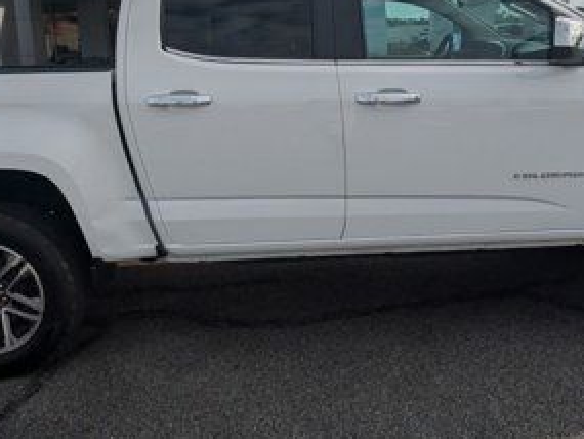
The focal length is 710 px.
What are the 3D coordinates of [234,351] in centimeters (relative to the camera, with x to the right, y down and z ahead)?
(-30, 69, 394)

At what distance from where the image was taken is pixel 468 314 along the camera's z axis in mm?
4217

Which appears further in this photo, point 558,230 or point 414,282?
point 414,282

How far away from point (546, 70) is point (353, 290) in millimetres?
1901

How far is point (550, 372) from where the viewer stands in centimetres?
352

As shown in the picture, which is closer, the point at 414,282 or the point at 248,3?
the point at 248,3

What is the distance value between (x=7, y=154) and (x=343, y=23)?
1.79m

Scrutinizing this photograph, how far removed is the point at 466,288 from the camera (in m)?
4.62

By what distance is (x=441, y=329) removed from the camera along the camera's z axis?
4.05 meters

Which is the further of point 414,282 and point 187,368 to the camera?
point 414,282

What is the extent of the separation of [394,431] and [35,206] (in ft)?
6.98

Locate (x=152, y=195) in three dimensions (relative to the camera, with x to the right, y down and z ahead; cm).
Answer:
(-69, -13, 359)

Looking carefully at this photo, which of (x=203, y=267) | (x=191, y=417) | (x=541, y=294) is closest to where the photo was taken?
(x=191, y=417)

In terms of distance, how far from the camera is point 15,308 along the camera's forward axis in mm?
3729

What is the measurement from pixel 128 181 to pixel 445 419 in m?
1.84

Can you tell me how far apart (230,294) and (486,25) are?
2.34 m

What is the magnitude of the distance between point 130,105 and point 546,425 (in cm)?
235

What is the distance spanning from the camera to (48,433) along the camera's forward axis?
10.7 ft

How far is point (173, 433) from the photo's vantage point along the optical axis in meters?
3.21

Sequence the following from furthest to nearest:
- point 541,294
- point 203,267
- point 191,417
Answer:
point 203,267 → point 541,294 → point 191,417

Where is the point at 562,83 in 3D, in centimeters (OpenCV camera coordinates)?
(136, -69, 350)

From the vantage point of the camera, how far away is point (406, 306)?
438 centimetres

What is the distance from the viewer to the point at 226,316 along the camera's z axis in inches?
173
